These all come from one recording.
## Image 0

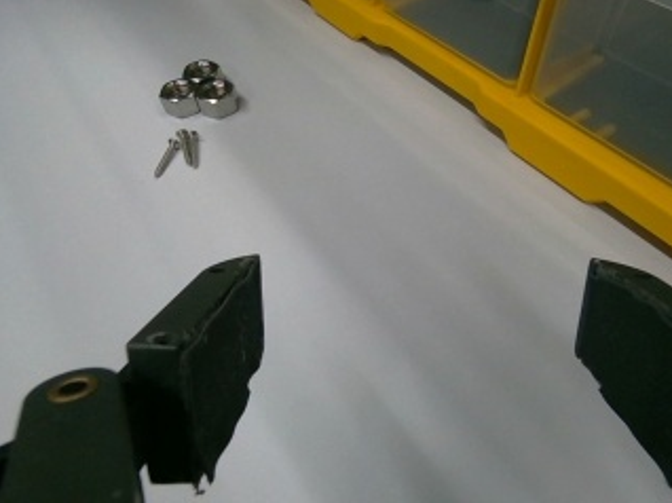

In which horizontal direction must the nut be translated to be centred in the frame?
Right
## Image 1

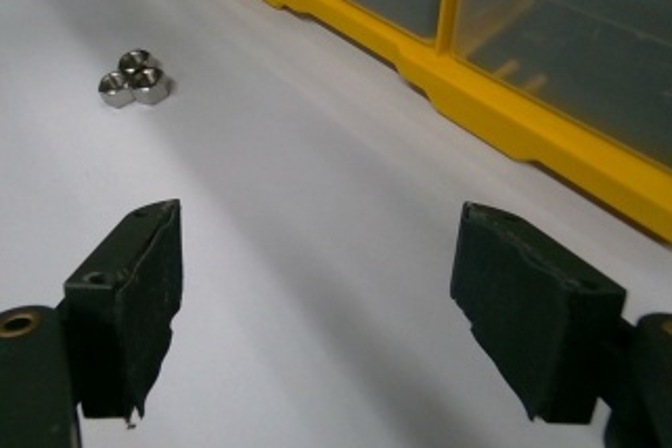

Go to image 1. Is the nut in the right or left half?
Left
